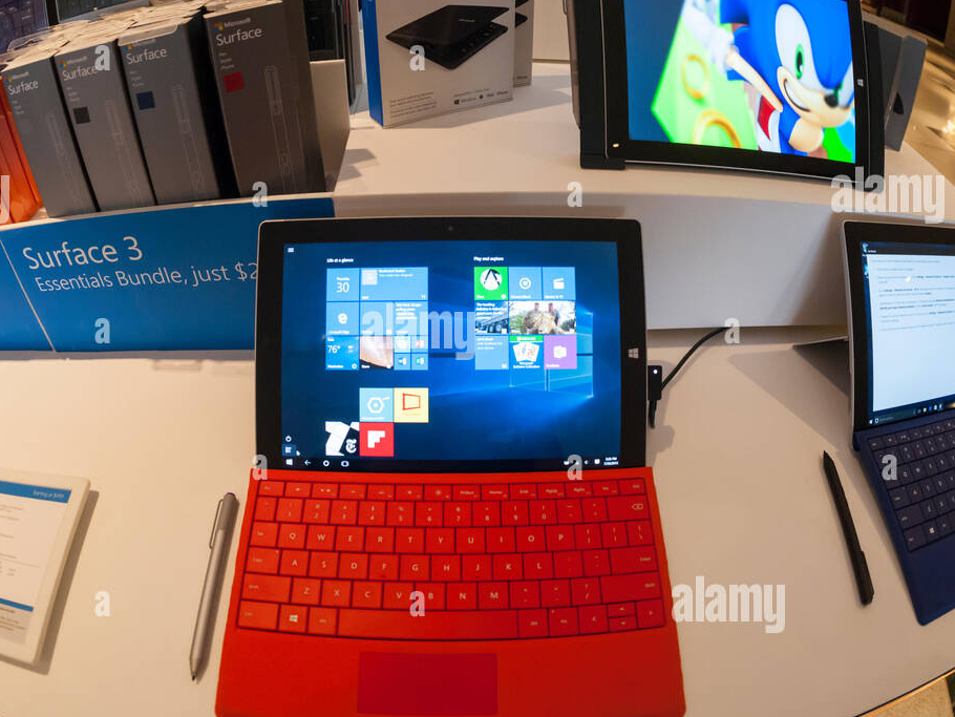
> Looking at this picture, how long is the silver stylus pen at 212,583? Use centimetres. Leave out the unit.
12.5
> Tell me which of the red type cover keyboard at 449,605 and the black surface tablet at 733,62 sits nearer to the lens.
red type cover keyboard
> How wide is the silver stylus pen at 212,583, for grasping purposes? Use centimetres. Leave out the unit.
0.9
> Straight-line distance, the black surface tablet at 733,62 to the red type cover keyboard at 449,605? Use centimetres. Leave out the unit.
49.4
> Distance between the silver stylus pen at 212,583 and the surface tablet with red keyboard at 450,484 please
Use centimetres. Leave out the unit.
17.0
